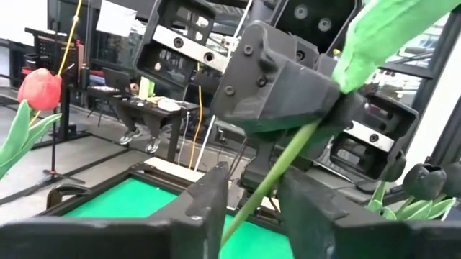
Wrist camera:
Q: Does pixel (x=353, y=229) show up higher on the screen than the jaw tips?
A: no
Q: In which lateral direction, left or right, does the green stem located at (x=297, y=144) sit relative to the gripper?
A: right
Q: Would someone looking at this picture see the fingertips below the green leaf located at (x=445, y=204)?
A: no
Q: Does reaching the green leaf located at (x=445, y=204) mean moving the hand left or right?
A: right
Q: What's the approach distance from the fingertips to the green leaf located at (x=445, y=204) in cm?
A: 16.2 cm
